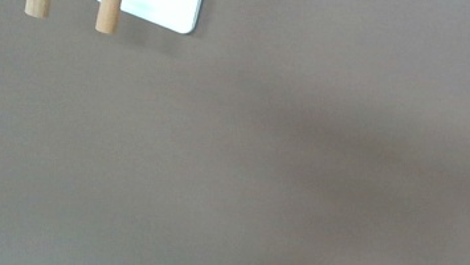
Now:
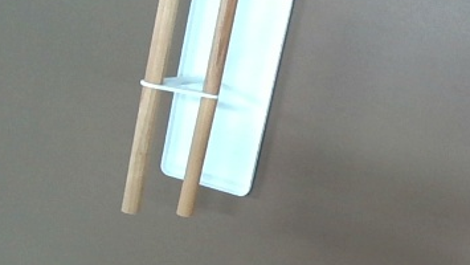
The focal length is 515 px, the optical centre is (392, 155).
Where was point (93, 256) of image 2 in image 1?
[17, 91]
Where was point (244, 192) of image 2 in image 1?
[185, 30]
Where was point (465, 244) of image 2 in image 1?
[428, 111]
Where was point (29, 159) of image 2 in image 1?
out of view
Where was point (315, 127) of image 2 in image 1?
out of view
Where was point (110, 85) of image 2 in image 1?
out of view
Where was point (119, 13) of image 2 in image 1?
out of view
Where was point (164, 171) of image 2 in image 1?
out of view
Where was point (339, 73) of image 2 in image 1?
out of view
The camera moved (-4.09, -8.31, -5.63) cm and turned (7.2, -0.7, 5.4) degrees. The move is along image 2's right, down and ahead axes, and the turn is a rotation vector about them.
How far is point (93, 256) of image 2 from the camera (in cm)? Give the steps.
Same point in image 1: (17, 91)
Lens distortion: small
With the camera's turn undone = (17, 91) rotated by (-7.2, 0.7, -5.4) degrees = (27, 191)
Disparity in x = 27 - 93 = -66 px
Pixels from centre = 27 - 392 = -365 px
Depth = (focal length * move right - pixels from centre * move ahead) / disparity = (515 * (-4.09) - (-365) * (-5.63)) / (-66) = (-2106.35 - 2054.95) / (-66) = -4161.3 / (-66) = 63.1 cm
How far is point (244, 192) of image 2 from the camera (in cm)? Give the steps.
Same point in image 1: (185, 30)
Lens distortion: small
With the camera's turn undone = (185, 30) rotated by (-7.2, 0.7, -5.4) degrees = (189, 116)
Disparity in y = 116 - 192 = -76 px
Pixels from centre = 116 - 155 = -39 px
Depth = (focal length * move down - pixels from centre * move ahead) / disparity = (515 * (-8.31) - (-39) * (-5.63)) / (-76) = (-4279.65 - 219.57) / (-76) = -4499.22 / (-76) = 59.2 cm
